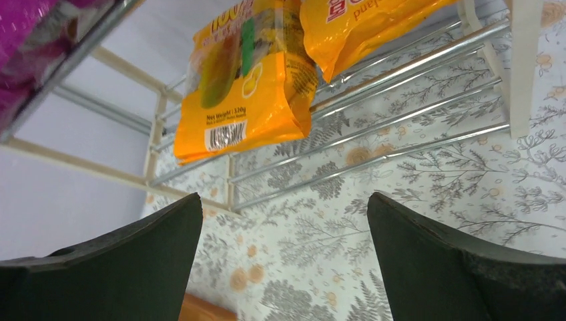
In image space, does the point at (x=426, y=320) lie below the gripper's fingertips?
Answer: Yes.
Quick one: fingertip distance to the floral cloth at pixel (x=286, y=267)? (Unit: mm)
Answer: Estimated at 331mm.
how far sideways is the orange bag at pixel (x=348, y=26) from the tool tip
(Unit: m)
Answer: Close to 0.046m to the right.
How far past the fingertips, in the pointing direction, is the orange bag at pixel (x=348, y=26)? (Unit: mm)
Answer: Around 128mm forward.
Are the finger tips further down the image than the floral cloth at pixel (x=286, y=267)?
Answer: No.
